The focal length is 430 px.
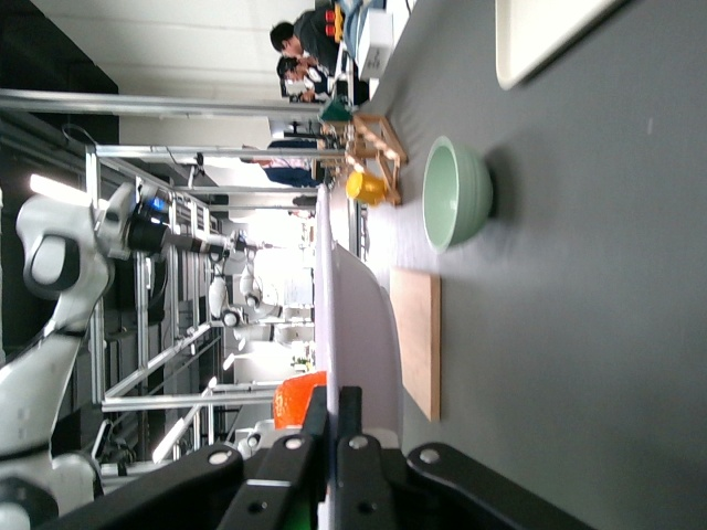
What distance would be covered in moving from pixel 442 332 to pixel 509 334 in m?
0.23

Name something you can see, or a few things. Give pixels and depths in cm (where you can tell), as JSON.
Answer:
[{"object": "orange", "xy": [299, 401]}, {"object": "plate", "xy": [356, 320], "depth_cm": 18.0}]

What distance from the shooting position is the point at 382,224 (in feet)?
3.79

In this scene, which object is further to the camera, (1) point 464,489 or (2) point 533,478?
(2) point 533,478

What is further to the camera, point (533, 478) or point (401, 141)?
point (401, 141)

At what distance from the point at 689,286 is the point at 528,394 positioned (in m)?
0.21

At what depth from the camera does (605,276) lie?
0.31 meters

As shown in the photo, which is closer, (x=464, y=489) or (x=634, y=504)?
(x=464, y=489)

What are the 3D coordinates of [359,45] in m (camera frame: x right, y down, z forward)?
(0.008, -0.617, 1.186)

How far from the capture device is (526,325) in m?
0.42

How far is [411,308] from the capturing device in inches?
32.26

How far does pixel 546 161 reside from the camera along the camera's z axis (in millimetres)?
387

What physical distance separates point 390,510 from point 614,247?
0.938 feet

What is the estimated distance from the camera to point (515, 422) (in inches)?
17.50

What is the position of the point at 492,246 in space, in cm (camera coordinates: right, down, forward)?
(15.8, -2.3, 49.9)

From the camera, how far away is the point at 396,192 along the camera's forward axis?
0.96m

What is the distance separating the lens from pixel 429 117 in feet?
2.42

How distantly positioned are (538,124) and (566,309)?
0.17 m
